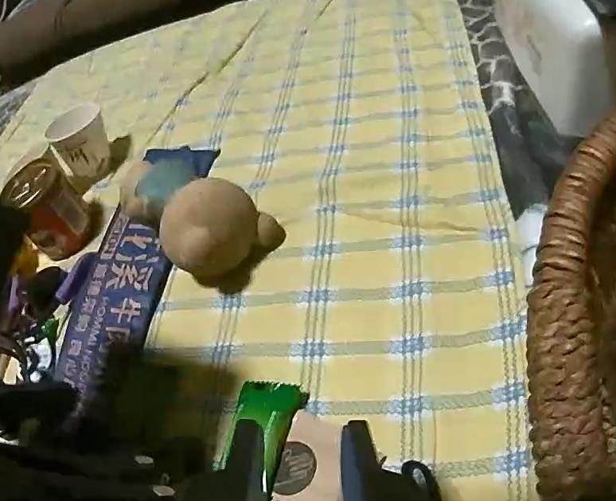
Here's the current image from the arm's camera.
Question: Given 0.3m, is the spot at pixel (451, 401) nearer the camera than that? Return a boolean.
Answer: true

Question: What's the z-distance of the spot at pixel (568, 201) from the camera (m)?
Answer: 0.157m

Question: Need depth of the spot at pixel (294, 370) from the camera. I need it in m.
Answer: 0.224m

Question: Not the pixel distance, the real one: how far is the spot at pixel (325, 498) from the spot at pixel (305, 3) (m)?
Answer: 0.459m

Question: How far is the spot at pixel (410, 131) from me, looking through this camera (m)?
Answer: 0.304m

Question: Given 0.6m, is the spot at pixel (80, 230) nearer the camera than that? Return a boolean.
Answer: true

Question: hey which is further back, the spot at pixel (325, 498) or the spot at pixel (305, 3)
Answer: the spot at pixel (305, 3)

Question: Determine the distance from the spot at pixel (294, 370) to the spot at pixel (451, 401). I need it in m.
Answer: 0.074m

